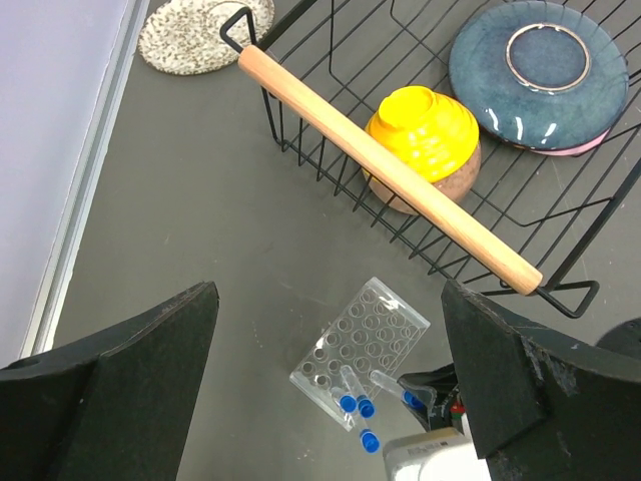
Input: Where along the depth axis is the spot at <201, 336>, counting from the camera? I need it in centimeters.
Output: 13.3
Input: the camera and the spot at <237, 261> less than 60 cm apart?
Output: yes
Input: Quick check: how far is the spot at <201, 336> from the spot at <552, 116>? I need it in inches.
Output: 17.9
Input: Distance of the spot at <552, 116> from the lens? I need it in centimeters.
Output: 43.2
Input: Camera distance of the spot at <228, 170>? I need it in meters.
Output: 0.453
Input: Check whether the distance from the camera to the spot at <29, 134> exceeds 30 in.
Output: no
